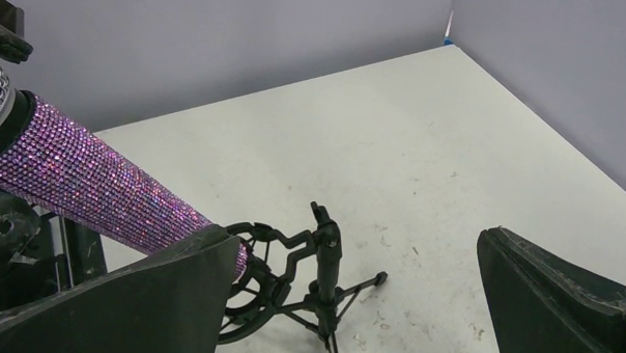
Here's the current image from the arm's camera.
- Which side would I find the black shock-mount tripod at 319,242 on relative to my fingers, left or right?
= left
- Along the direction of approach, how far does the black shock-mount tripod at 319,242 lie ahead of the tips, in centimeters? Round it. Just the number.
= 11
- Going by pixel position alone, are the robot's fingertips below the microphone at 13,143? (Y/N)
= Y.
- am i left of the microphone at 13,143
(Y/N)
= N.
